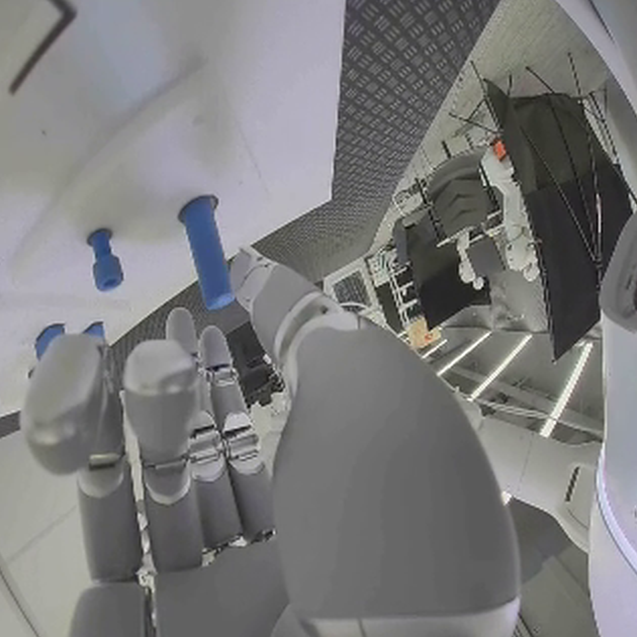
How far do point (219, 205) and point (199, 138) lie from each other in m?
0.049

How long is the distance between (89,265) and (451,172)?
172.6cm

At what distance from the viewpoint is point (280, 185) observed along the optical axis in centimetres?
16.7

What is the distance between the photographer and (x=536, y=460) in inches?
12.52

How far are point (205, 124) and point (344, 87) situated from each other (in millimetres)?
67

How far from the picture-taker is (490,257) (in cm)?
220.5

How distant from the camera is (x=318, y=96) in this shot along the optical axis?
0.114 m

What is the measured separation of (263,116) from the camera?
0.351 ft

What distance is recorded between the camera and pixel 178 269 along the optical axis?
188 mm

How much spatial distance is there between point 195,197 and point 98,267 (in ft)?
0.176

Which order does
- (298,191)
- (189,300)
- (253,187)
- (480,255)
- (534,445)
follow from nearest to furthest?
1. (253,187)
2. (298,191)
3. (189,300)
4. (534,445)
5. (480,255)

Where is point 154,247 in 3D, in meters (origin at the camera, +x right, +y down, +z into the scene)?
(-0.092, -0.036, 0.138)

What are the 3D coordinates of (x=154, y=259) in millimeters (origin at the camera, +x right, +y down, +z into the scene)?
(-100, -32, 150)

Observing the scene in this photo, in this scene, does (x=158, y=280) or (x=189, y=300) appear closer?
(x=158, y=280)

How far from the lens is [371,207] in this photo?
0.315 meters

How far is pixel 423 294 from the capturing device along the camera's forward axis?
2.722 meters

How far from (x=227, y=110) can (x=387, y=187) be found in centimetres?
21.5

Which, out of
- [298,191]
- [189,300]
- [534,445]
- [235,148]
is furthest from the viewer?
[534,445]

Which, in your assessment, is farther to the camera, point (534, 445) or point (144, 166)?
point (534, 445)

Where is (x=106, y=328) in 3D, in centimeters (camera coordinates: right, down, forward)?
(-17.5, 0.0, 18.4)

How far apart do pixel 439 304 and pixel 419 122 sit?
9.276 ft

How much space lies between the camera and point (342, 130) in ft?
0.496

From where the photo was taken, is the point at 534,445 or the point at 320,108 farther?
the point at 534,445
